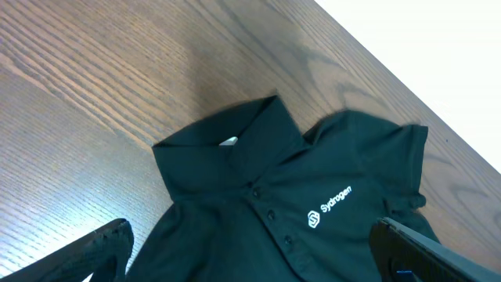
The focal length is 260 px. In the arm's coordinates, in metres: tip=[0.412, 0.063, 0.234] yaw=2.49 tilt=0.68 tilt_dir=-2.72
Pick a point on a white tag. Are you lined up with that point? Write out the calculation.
White tag: at (230, 142)
Going straight down, the gripper lands at: (182, 191)
Offset right in the picture ≈ 0.060 m
Offset up in the picture ≈ 0.063 m
Picture right, in the arm's axes = (cos(yaw), sin(yaw)) = (cos(2.49), sin(2.49)) = (-0.795, 0.606)
Picture up, in the arm's axes = (-sin(yaw), cos(yaw)) = (-0.606, -0.795)
Move = offset right * picture right + offset up * picture up = 0.060 * (-0.795, 0.606) + 0.063 * (-0.606, -0.795) = (-0.086, -0.014) m
Goal = tip + move = (0.412, 0.063) + (-0.086, -0.014) = (0.326, 0.049) m
Distance to move = sqrt((-0.086)^2 + (-0.014)^2) = 0.087 m
Lined up (within 0.02 m)? 0.087 >= 0.02, so no
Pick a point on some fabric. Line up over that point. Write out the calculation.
Fabric: at (282, 196)
Going straight down, the gripper lands at: (182, 191)
Offset right in the picture ≈ 0.130 m
Offset up in the picture ≈ -0.008 m
Picture right, in the arm's axes = (cos(yaw), sin(yaw)) = (cos(2.49), sin(2.49)) = (-0.795, 0.606)
Picture up, in the arm's axes = (-sin(yaw), cos(yaw)) = (-0.606, -0.795)
Move = offset right * picture right + offset up * picture up = 0.130 * (-0.795, 0.606) + (-0.008) * (-0.606, -0.795) = (-0.099, 0.085) m
Goal = tip + move = (0.412, 0.063) + (-0.099, 0.085) = (0.313, 0.148) m
Distance to move = sqrt((-0.099)^2 + 0.085^2) = 0.130 m
Lined up already (within 0.02 m)? 0.130 >= 0.02, so no
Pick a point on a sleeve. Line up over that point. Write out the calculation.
Sleeve: at (388, 142)
Going straight down, the gripper lands at: (182, 191)
Offset right in the picture ≈ 0.330 m
Offset up in the picture ≈ 0.077 m
Picture right, in the arm's axes = (cos(yaw), sin(yaw)) = (cos(2.49), sin(2.49)) = (-0.795, 0.606)
Picture up, in the arm's axes = (-sin(yaw), cos(yaw)) = (-0.606, -0.795)
Move = offset right * picture right + offset up * picture up = 0.330 * (-0.795, 0.606) + 0.077 * (-0.606, -0.795) = (-0.309, 0.139) m
Goal = tip + move = (0.412, 0.063) + (-0.309, 0.139) = (0.103, 0.202) m
Distance to move = sqrt((-0.309)^2 + 0.139^2) = 0.339 m
Lined up already (within 0.02 m)? 0.339 >= 0.02, so no
